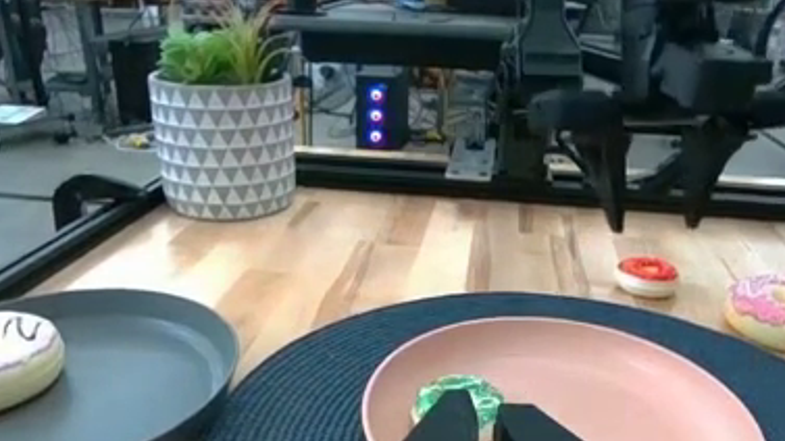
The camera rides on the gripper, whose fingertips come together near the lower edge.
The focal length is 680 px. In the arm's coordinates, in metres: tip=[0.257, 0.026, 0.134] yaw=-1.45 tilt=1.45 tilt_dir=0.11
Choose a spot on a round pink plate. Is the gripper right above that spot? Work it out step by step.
Round pink plate: pixel (648, 410)
Going straight down, the gripper lands: below the image
Gap right in the image ≈ 0.119 m
Gap up in the image ≈ 0.223 m
Image right, in the arm's axes = (cos(yaw), sin(yaw)) = (cos(-1.45), sin(-1.45)) = (0.121, -0.993)
Image up, in the arm's axes = (-sin(yaw), cos(yaw)) = (0.993, 0.121)
Move = gap right × image right + gap up × image up = 0.119 × (0.121, -0.993) + 0.223 × (0.993, 0.121) = (0.236, -0.091) m
Target = tip + move = (0.257, 0.026) + (0.236, -0.091) = (0.493, -0.065) m
Distance to move = √(0.236² + (-0.091)²) = 0.253 m
Lined up (within 0.02 m)? 0.253 ≥ 0.02, so no
